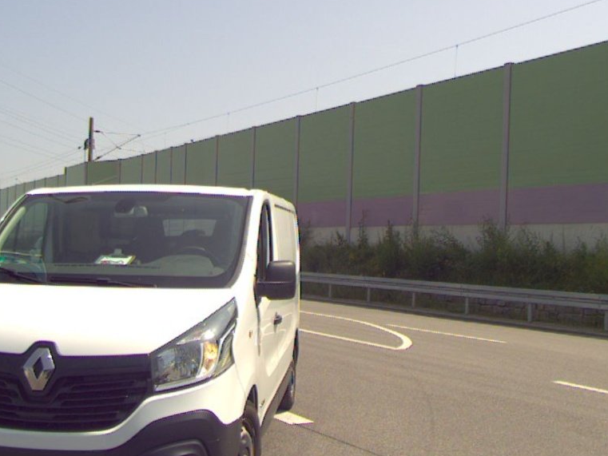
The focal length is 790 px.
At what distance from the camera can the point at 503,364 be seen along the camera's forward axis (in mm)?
10337

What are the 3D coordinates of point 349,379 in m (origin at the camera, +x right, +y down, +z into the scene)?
(0.49, 1.65, 8.95)

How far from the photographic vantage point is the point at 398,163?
27820 millimetres

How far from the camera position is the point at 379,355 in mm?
10705

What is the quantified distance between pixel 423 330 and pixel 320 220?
17998mm

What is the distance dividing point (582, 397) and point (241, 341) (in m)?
5.17

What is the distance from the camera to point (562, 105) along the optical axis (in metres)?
22.3

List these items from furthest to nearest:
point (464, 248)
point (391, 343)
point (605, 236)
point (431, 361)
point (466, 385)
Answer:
point (464, 248) > point (605, 236) > point (391, 343) > point (431, 361) > point (466, 385)

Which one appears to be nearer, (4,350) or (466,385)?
(4,350)

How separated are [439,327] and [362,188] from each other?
15.1 meters

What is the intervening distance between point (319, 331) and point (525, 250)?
1007 centimetres

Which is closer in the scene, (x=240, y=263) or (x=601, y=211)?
(x=240, y=263)

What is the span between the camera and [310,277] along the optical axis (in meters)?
28.0

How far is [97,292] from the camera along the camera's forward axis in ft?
14.6

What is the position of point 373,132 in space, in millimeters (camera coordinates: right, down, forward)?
(2446, -3289, 29017)

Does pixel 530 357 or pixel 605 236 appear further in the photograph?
pixel 605 236

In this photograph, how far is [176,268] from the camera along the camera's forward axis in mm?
4488

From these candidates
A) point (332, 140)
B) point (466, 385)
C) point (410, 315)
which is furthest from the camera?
point (332, 140)

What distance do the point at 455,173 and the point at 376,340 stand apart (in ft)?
46.2

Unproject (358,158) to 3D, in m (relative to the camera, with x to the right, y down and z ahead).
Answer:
(1.95, -2.48, 29.72)

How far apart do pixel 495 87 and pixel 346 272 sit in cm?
693

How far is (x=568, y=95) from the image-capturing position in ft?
72.8

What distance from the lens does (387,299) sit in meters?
22.8
